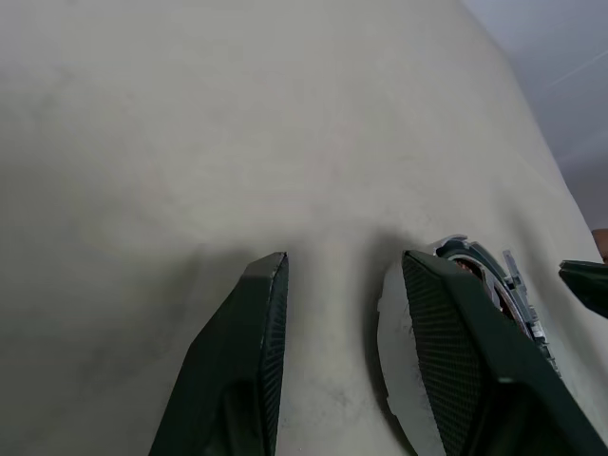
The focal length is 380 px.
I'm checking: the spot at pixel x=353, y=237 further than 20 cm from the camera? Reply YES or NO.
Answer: NO
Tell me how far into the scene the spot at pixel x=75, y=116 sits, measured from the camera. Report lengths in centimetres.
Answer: Its depth is about 10.1 cm.
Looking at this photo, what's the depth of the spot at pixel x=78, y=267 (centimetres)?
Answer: It's 8.6 cm away.
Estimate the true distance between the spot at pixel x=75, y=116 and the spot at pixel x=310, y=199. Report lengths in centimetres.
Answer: Close to 8.2 cm.
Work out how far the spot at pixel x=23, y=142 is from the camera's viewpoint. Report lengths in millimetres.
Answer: That's 91 mm.
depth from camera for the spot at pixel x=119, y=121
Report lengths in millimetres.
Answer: 108 mm from the camera.
